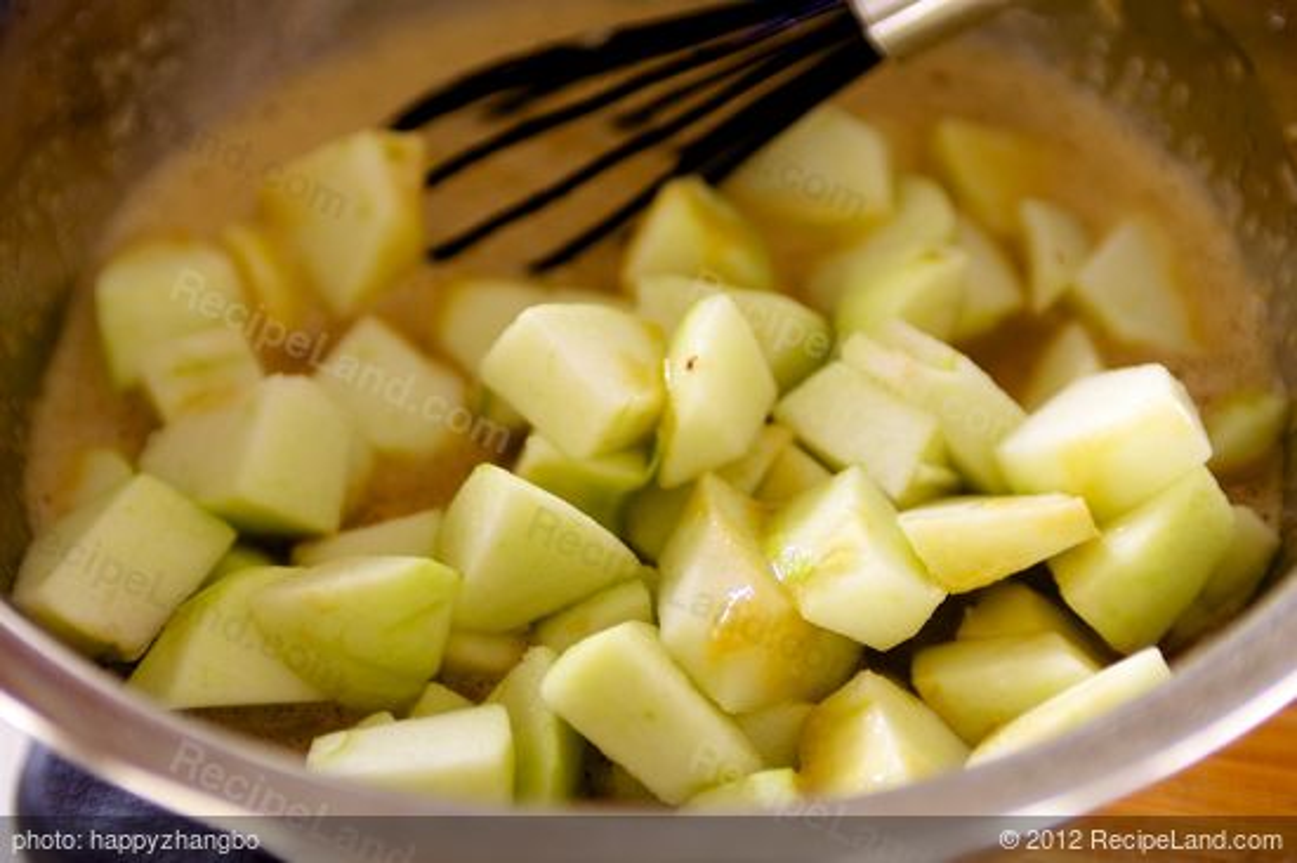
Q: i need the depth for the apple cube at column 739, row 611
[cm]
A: 33.3
